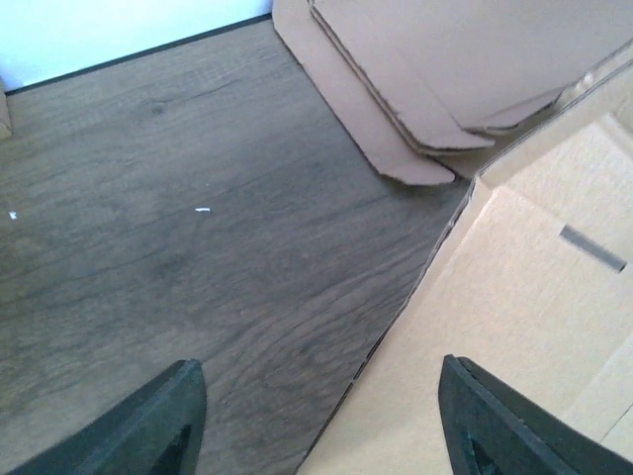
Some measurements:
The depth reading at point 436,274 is 12.5 cm.
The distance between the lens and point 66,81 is 44.7 cm.
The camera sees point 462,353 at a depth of 14.9 cm.
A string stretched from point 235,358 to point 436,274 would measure 23.7 cm.
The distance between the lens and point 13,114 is 42.3 cm.
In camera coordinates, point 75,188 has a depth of 38.4 cm.
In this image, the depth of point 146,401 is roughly 6.9 cm.
